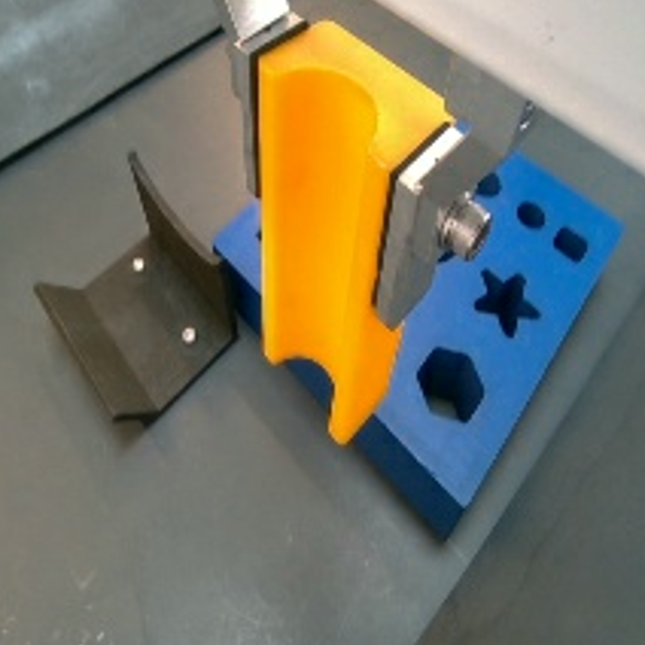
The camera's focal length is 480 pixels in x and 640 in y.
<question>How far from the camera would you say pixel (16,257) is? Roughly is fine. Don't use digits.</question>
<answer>Forty-two centimetres.</answer>
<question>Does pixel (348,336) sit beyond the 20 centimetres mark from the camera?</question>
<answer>Nope.</answer>
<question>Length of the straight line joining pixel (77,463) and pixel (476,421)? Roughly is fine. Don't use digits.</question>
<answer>Twenty-eight centimetres.</answer>
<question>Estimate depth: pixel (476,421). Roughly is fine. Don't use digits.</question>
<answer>Thirty centimetres.</answer>
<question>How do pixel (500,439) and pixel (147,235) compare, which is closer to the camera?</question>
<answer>Pixel (500,439).</answer>
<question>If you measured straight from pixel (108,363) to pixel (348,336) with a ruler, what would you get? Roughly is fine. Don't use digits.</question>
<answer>Twenty-six centimetres.</answer>
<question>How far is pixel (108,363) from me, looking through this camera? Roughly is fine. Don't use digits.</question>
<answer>Thirty-four centimetres.</answer>
